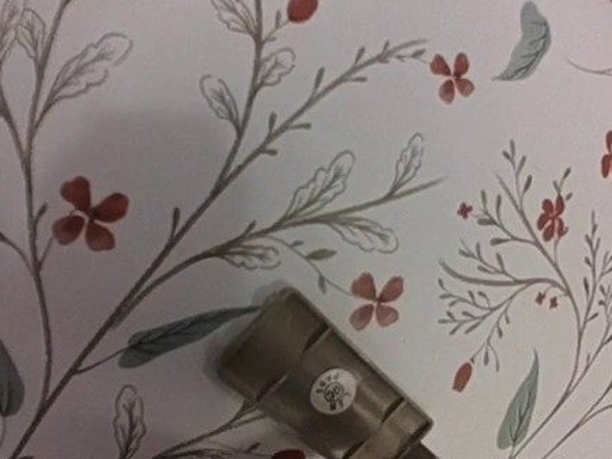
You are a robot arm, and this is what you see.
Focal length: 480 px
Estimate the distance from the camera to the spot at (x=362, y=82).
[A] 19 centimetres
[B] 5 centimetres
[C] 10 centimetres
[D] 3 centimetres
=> [C]
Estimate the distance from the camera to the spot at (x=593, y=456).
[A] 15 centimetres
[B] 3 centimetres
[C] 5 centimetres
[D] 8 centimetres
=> [A]
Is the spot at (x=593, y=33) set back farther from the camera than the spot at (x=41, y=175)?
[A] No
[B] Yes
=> [B]
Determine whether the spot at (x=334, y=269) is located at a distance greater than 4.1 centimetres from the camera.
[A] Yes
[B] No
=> [A]
